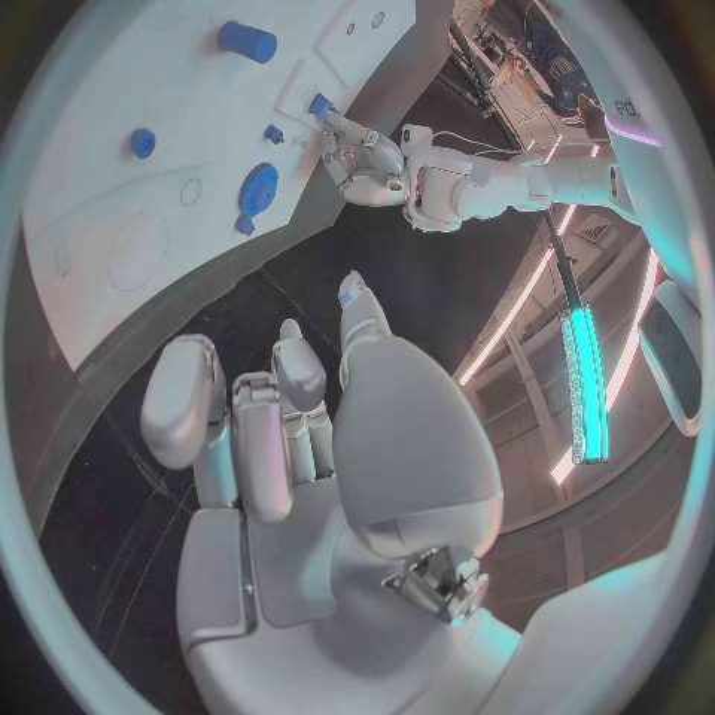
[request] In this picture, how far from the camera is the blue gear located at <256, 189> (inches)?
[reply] About 7.8 in.
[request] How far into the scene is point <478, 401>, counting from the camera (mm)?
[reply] 2604 mm from the camera.
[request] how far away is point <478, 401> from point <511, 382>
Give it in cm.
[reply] Roughly 55.4 cm in a straight line.
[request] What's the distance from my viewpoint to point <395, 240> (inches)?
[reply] Somewhere near 35.0 in.
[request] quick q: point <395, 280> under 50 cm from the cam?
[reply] No.
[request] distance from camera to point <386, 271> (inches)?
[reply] Close to 37.8 in.
